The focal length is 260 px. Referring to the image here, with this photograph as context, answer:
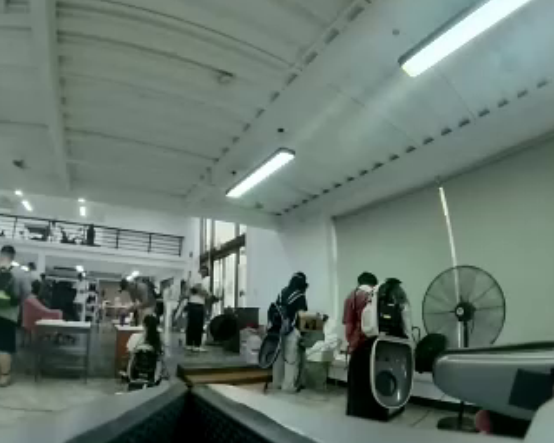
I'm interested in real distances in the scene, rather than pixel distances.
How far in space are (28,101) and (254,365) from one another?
4522mm

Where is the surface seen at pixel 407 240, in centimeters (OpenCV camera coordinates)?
(178.4, 22.5, 366.7)

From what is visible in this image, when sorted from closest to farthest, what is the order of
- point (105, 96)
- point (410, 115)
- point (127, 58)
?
1. point (127, 58)
2. point (105, 96)
3. point (410, 115)

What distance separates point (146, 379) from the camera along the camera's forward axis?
2.138 m

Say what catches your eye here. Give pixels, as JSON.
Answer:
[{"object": "fan", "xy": [462, 308]}]

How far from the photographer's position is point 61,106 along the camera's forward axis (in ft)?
5.942

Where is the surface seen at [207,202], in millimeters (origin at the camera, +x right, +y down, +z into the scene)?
(-1137, -337, 4316)

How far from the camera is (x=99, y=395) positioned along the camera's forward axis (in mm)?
1981

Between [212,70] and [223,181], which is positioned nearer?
[212,70]

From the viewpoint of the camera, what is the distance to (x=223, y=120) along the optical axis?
98.62 inches

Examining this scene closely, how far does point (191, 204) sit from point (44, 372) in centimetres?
333.9

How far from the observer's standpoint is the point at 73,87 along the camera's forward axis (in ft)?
5.524

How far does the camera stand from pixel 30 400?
136.6cm

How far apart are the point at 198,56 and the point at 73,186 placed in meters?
2.791

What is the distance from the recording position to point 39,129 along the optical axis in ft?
6.474

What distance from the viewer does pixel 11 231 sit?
3.539 m

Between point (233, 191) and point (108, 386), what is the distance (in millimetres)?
2924

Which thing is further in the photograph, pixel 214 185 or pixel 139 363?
pixel 214 185
